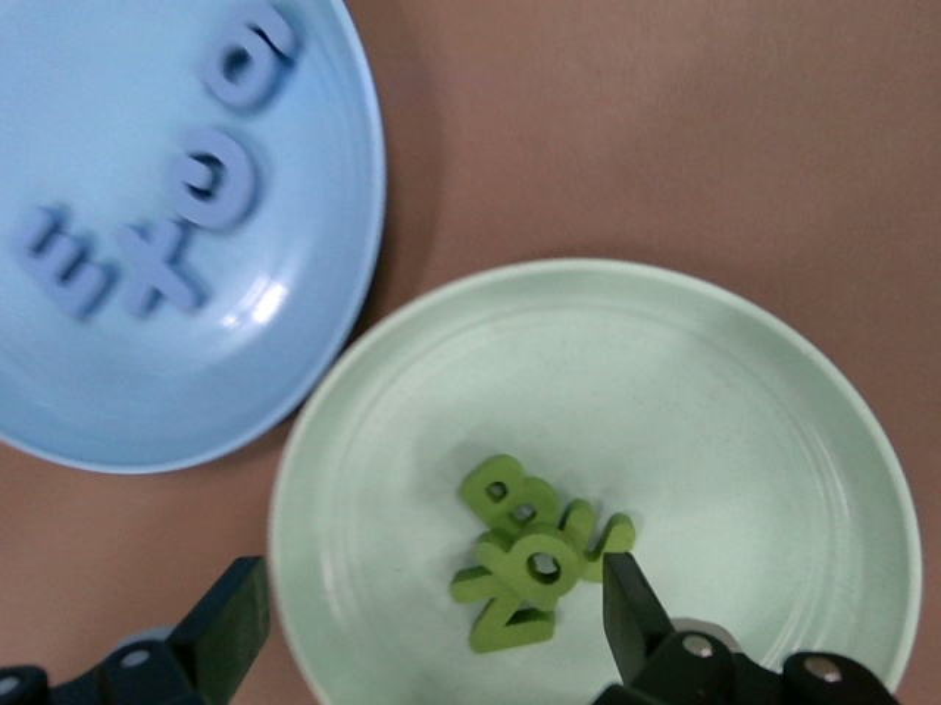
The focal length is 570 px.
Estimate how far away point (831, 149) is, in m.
0.173
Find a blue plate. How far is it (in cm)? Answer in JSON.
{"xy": [105, 132], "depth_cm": 20.0}
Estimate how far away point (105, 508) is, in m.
0.233
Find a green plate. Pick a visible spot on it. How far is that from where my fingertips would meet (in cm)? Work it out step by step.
Where the fingertips would meet: pixel (436, 561), depth: about 16.4 cm
Green plate: pixel (763, 395), depth: about 17.8 cm
Ahead = object depth - fingertip depth = 17.8 - 16.4 = 1.4 cm
Right of the fingertips: about 10.2 cm
Down from the fingertips: about -4.7 cm
Distance = sqrt(ahead^2 + right^2 + down^2) = sqrt(1.4^2 + 10.2^2 + (-4.7)^2) = 11.3 cm
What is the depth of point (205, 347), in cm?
20.8
